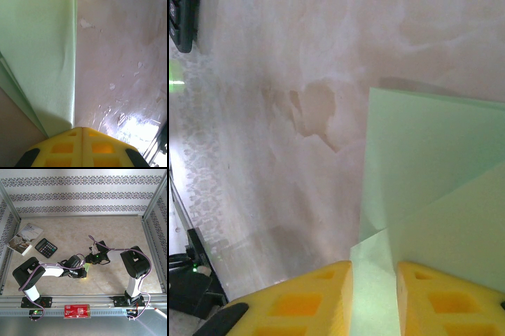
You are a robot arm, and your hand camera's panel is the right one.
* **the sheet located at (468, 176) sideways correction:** 1 inch right
